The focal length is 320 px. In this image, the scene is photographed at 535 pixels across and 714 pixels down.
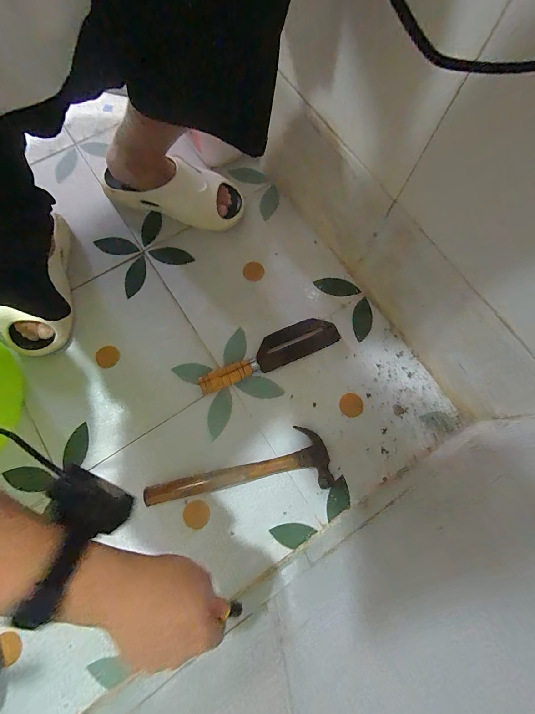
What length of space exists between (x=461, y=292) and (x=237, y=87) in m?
0.354

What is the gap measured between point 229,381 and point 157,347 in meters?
0.156

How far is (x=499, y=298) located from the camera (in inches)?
14.60

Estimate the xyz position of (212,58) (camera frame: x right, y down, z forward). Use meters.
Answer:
(-0.056, -0.301, 0.324)

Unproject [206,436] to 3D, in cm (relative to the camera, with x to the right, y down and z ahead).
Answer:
(-9.9, 12.9, 52.4)

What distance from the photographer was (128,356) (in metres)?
0.564

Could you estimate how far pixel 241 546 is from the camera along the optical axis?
47.7 cm

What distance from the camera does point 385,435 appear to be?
0.524m

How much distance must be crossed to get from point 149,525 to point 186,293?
384mm

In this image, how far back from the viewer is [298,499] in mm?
497

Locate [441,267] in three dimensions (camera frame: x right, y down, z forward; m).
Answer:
(0.227, -0.118, 0.419)

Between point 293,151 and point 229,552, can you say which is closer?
point 229,552

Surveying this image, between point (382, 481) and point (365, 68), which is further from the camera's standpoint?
point (382, 481)

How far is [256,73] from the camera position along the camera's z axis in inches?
12.81

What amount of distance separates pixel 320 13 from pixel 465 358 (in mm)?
459

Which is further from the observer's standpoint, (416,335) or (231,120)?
(416,335)

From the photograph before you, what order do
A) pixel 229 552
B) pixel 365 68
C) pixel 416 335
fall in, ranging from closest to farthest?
pixel 365 68 < pixel 229 552 < pixel 416 335

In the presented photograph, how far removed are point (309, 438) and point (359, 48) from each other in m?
0.497

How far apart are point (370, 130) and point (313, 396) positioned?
0.380 metres

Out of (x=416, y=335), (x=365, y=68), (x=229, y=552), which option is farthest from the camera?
(x=416, y=335)

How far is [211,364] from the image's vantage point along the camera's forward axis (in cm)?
55.6

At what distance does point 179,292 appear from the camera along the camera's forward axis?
591 millimetres

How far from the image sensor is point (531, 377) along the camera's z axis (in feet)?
1.276
